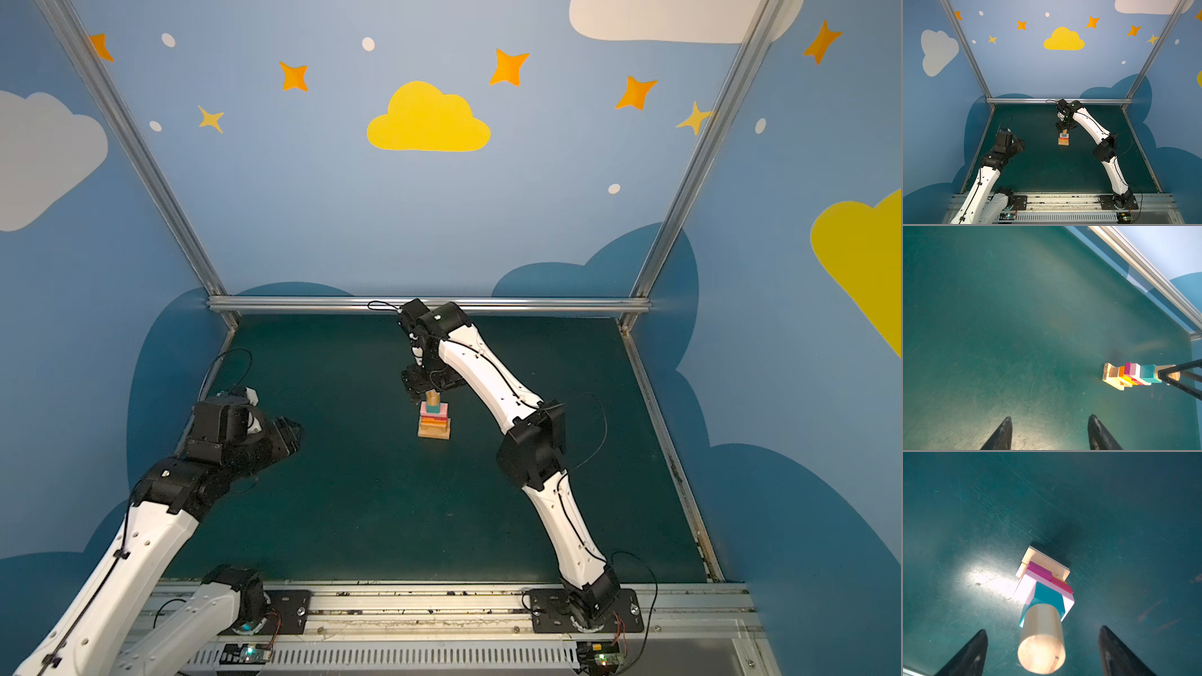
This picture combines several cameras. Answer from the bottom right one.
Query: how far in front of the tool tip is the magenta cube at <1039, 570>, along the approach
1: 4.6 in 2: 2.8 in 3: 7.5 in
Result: 2
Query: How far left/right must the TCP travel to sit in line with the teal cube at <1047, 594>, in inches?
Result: 0.3 in to the right.
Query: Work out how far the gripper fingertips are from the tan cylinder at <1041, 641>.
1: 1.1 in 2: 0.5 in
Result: 2
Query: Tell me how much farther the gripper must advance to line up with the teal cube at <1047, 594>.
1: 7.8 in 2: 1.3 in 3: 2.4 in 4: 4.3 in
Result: 2
